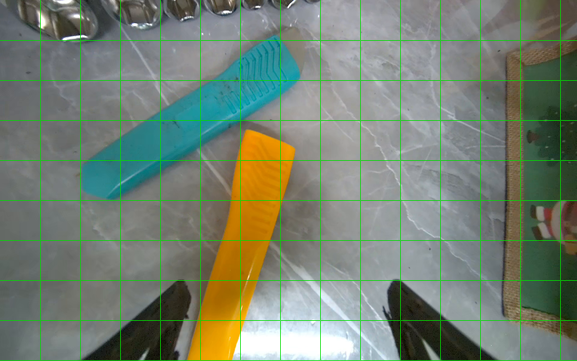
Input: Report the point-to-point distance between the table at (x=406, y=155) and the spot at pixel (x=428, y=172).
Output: The distance is about 2.6cm.
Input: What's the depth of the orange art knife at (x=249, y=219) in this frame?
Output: Around 11.8cm.
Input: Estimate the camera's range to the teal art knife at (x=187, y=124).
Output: 11.7cm or so.
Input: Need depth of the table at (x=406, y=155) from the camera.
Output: Somewhere near 17.2cm.
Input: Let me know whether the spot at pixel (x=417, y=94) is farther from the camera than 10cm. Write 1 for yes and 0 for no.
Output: 1
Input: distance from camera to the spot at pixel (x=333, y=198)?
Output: Roughly 15.0cm.
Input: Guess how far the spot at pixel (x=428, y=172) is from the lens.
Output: It's 17.6cm away.
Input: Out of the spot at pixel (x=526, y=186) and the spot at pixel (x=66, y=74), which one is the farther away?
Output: The spot at pixel (x=526, y=186) is more distant.
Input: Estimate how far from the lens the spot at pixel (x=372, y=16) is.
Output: Somewhere near 17.9cm.
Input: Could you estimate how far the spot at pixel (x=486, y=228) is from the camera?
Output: Roughly 18.7cm.
